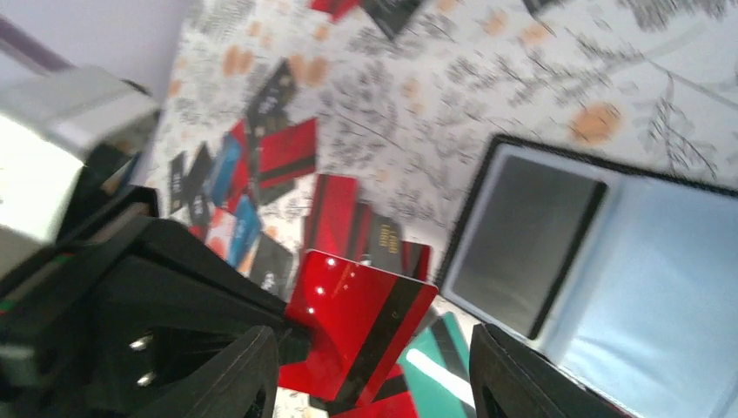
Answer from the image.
**Question:** Which sideways direction should the gripper take to line up with the blue card located at (247, 218)?
**Answer:** left

**Question:** Would you say the blue card located at (247, 218) is closer to the viewer than the red card located at (359, 305), or farther from the viewer?
**Answer:** farther

**Question:** In the picture, would the red card located at (359, 305) be moved right or left to get to the blue card located at (247, 218)?
**Answer:** left

**Question:** To get to the red card located at (359, 305), what vertical direction in the photo does the blue card located at (247, 218) need to move in?
**Answer:** down

